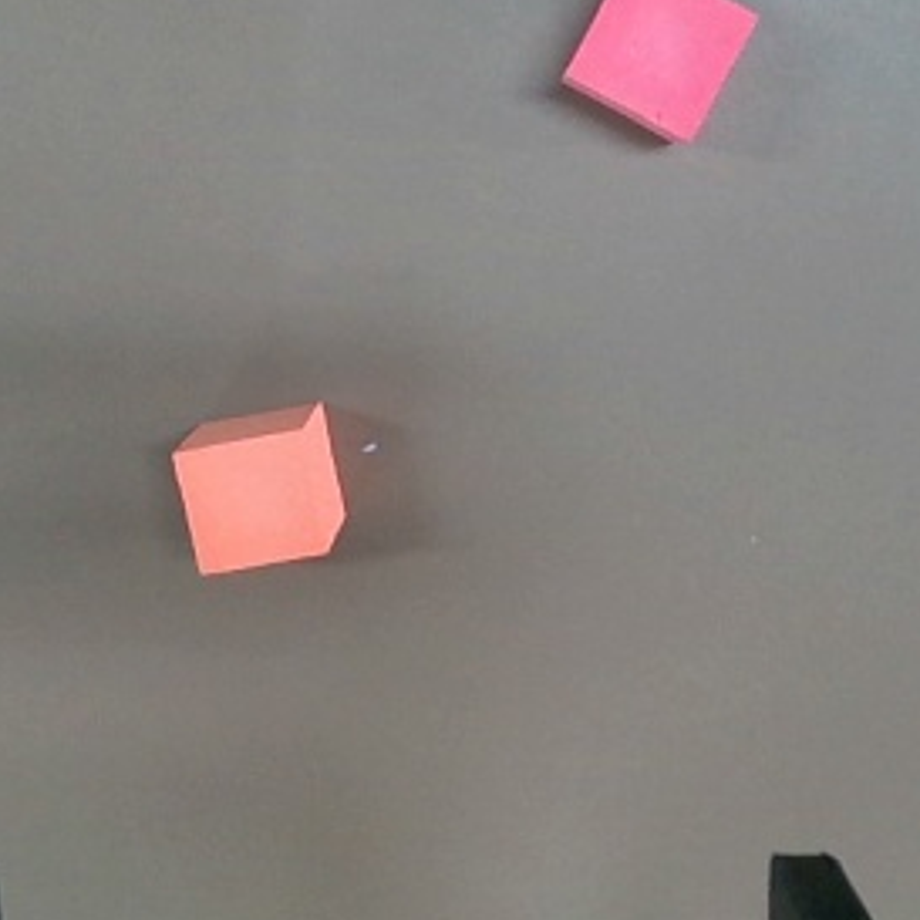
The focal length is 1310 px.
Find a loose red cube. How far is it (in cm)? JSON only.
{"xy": [665, 45], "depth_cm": 54.9}
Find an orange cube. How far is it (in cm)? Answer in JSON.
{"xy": [264, 490], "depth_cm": 59.0}
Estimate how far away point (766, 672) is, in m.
0.662
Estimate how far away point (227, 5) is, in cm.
60.6
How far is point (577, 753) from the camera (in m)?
0.674
